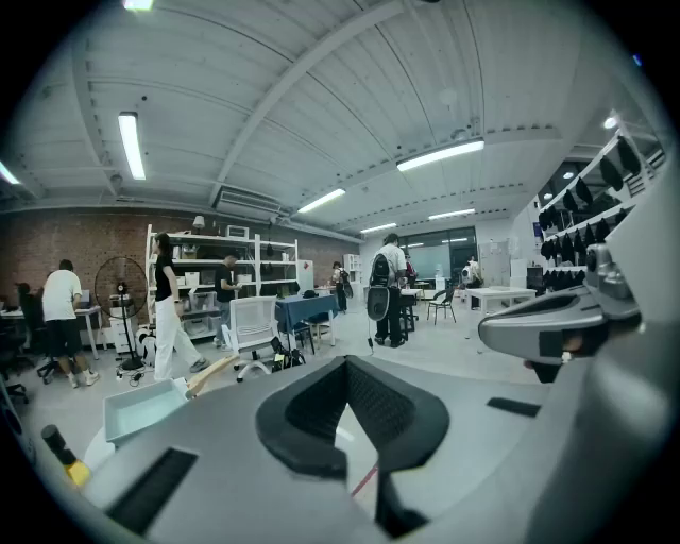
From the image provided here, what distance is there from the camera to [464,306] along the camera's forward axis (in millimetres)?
3834

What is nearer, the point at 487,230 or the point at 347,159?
the point at 347,159

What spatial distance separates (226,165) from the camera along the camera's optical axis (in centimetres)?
164.2

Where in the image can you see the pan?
(146, 409)

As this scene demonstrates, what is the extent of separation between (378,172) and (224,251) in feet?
10.163

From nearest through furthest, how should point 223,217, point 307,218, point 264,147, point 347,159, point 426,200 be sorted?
point 264,147 → point 347,159 → point 223,217 → point 426,200 → point 307,218

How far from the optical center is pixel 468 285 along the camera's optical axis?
4.113m

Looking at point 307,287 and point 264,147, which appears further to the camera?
point 307,287

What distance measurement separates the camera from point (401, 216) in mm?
4387

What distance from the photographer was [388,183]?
2793 mm

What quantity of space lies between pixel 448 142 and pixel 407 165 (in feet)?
2.293

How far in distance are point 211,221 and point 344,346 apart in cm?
330.3

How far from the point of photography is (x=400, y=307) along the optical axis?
6.856 ft

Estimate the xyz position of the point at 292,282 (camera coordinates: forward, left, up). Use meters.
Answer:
(3.496, 1.131, -0.114)

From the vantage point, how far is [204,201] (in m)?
2.424

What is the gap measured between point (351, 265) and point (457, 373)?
430.3 cm

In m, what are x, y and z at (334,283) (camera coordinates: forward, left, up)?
(4.799, 0.271, -0.186)

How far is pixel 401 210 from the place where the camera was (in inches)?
154.57
